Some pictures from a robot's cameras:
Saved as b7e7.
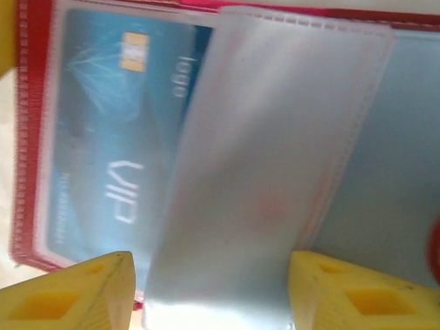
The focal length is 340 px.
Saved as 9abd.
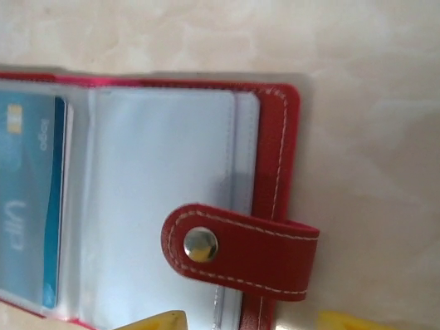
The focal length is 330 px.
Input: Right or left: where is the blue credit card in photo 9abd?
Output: left
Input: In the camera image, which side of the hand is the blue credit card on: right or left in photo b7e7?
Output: left
